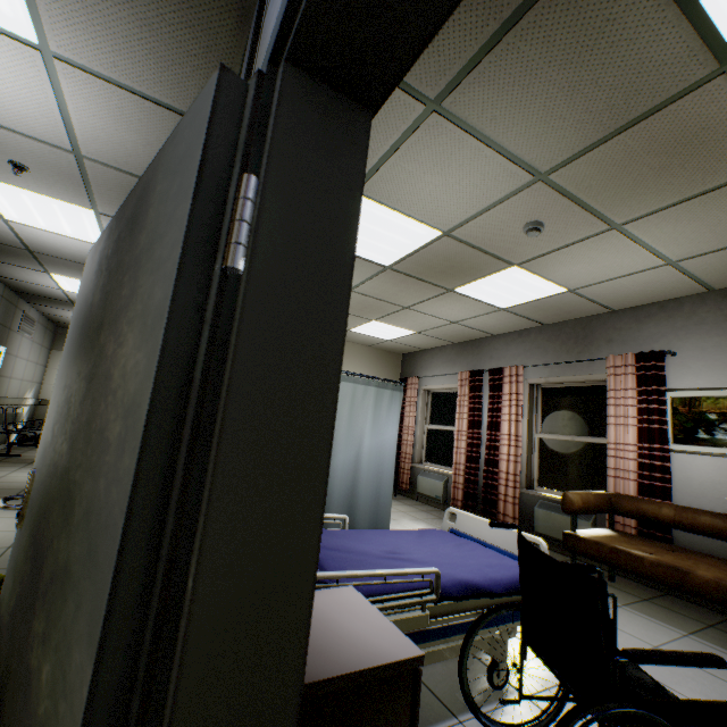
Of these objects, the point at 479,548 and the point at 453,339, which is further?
the point at 453,339

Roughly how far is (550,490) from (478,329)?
9.14 ft

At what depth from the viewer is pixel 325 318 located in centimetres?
69

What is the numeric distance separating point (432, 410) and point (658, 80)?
6.65m

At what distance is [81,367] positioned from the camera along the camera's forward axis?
1169mm

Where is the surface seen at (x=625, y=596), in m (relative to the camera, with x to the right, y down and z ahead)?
(2.65, 2.36, 3.67)

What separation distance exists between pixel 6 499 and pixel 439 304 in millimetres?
4926

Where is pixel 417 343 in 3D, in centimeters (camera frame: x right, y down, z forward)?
(117, -43, 788)

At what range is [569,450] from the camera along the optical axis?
17.1ft

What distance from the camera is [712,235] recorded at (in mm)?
3062

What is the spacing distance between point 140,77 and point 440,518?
653cm

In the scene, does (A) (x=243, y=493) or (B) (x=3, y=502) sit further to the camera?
(B) (x=3, y=502)

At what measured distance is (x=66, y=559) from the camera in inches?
30.7

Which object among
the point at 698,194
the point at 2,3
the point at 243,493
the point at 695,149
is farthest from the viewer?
the point at 698,194

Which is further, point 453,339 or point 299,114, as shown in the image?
point 453,339

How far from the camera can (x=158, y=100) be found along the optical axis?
234cm

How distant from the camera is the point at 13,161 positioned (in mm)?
3098

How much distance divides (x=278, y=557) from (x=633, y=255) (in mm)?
4199

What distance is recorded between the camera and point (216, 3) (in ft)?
5.69

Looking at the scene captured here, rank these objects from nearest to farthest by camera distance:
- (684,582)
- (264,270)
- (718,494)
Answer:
(264,270)
(684,582)
(718,494)

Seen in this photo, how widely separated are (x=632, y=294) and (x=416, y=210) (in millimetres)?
3032

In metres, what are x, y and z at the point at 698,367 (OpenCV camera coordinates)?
(3.70, 0.04, 4.02)

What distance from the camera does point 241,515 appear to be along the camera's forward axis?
22.9 inches
